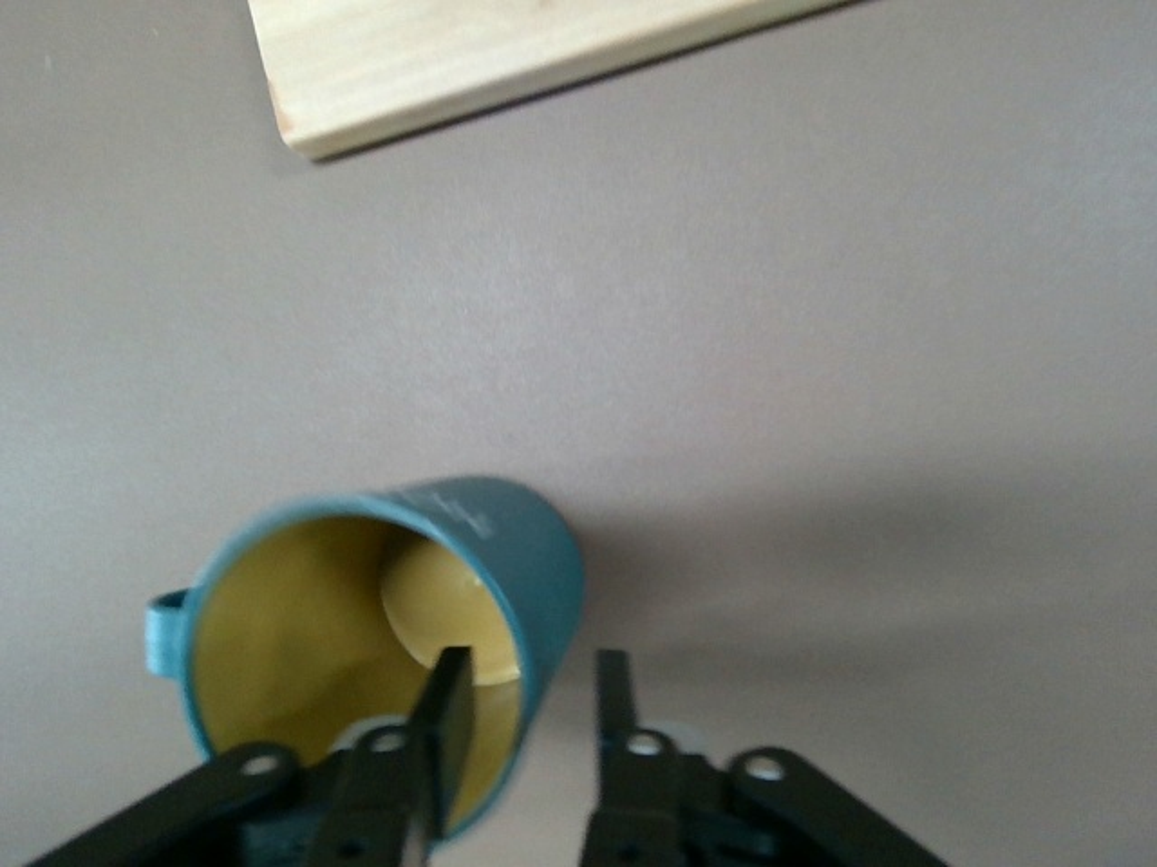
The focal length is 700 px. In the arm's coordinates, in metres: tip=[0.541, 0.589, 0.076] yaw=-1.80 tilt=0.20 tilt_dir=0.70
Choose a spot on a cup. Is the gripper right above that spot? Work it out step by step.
Cup: at (391, 624)
Going straight down, the gripper lands at: (537, 690)
Offset right in the image ≈ -0.068 m
Offset up in the image ≈ -0.006 m (measured parallel to the ground, though from here the point appears above the landing spot)
Image right, in the arm's axes = (cos(yaw), sin(yaw)) = (cos(-1.80), sin(-1.80)) = (-0.227, -0.974)
Image up, in the arm's axes = (-sin(yaw), cos(yaw)) = (0.974, -0.227)
Move = offset right × image right + offset up × image up = -0.068 × (-0.227, -0.974) + (-0.006) × (0.974, -0.227) = (0.010, 0.068) m
Goal = tip + move = (0.541, 0.589) + (0.010, 0.068) = (0.551, 0.657) m
Length of the move = √(0.010² + 0.068²) = 0.069 m
Lined up (within 0.02 m)? 0.069 ≥ 0.02, so no
